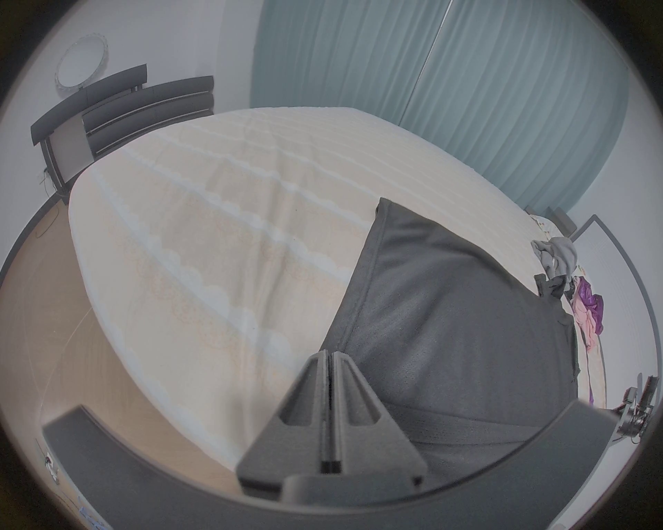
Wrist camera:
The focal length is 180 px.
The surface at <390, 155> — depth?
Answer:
38.7 cm
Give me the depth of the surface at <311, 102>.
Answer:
128.0 cm
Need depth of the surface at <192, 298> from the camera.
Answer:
10.7 cm
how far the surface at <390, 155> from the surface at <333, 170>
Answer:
22.9 cm
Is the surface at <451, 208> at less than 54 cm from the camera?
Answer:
Yes
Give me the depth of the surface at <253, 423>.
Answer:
7.7 cm
